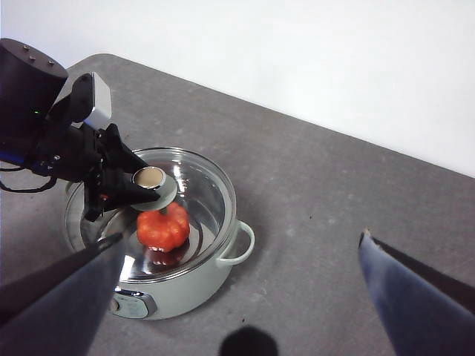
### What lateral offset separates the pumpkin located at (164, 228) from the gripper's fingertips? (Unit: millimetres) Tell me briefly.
Estimate: 115 mm to the left.

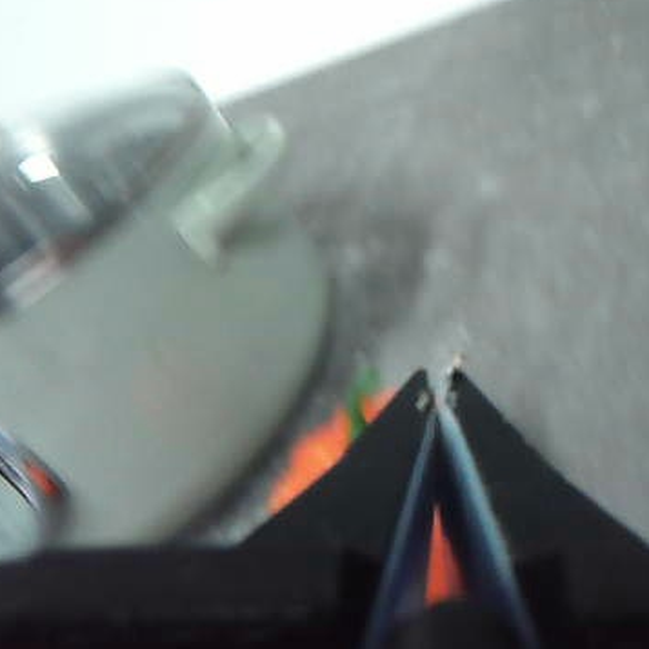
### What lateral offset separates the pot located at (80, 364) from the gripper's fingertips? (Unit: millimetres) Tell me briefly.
Estimate: 130 mm to the left.

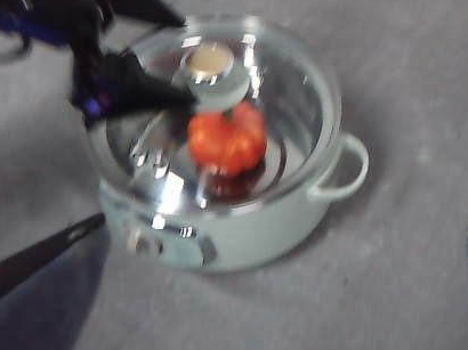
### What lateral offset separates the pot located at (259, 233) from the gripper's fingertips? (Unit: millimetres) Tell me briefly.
Estimate: 27 mm to the left.

